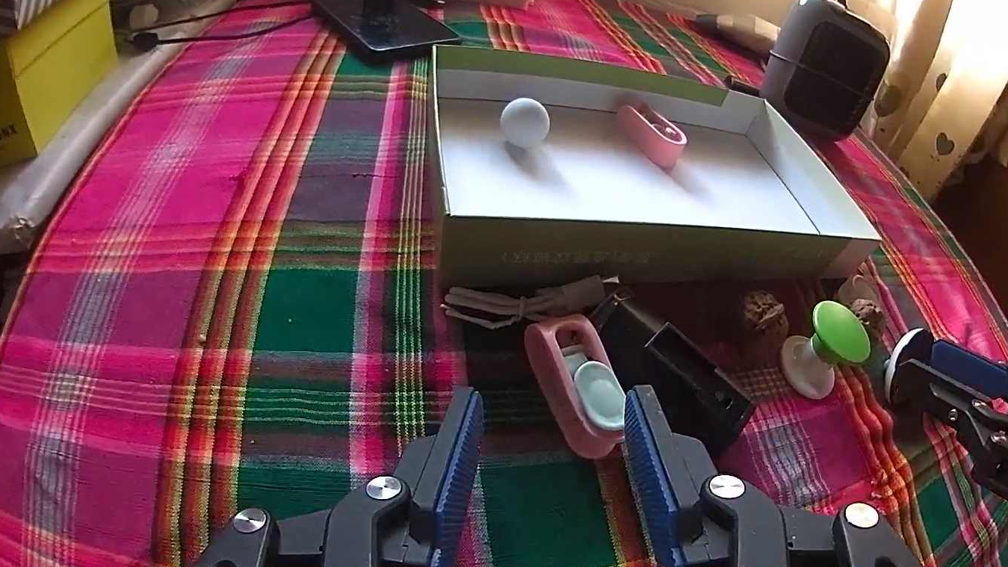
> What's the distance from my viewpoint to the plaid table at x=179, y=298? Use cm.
Around 13.4 cm.
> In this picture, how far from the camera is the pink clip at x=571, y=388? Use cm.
Around 13.4 cm.
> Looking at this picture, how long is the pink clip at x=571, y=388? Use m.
Around 0.046 m.
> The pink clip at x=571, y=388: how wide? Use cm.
Around 2.4 cm.
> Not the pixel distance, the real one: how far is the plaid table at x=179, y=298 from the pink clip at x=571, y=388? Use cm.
Around 15.1 cm.
